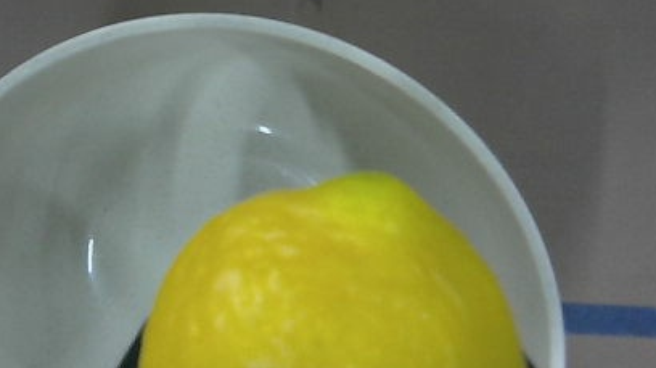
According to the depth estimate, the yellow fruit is 11.5 cm from the camera.
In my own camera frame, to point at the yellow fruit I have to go up.
